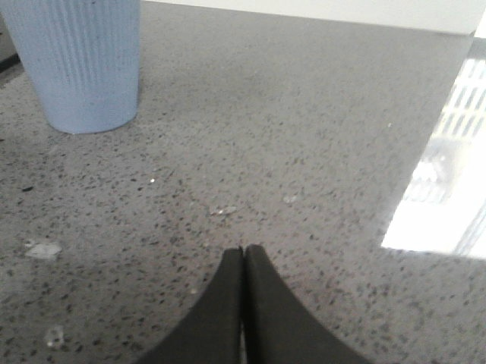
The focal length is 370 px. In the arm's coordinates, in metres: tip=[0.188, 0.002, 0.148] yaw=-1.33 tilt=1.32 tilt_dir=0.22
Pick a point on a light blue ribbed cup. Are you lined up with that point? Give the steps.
Light blue ribbed cup: at (78, 45)
Spot straight below the gripper: (242, 338)
Offset right in the image ≈ -0.086 m
Offset up in the image ≈ 0.122 m
Image right, in the arm's axes = (cos(yaw), sin(yaw)) = (cos(-1.33), sin(-1.33)) = (0.238, -0.971)
Image up, in the arm's axes = (-sin(yaw), cos(yaw)) = (0.971, 0.238)
Move = offset right × image right + offset up × image up = -0.086 × (0.238, -0.971) + 0.122 × (0.971, 0.238) = (0.098, 0.113) m
Target = tip + move = (0.188, 0.002) + (0.098, 0.113) = (0.286, 0.115) m
Length of the move = √(0.098² + 0.113²) = 0.150 m
Lined up (within 0.02 m)? 0.150 ≥ 0.02, so no
